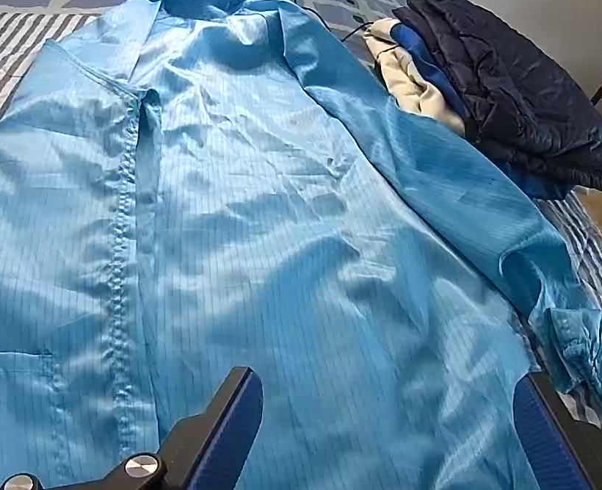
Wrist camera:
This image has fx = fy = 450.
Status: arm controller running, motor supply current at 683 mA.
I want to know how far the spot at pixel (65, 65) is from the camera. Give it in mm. That's 398mm.
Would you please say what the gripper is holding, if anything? Nothing; its jaws are open.
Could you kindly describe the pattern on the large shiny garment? It has thin, dark, evenly spaced lines running along the fabric.
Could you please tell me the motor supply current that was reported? 683 mA
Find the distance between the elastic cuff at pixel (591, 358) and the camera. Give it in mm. It's roughly 332mm from the lens.
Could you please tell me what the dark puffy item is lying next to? It is lying next to a sleeve of the shiny blue garment, with cream and blue fabric beside it.
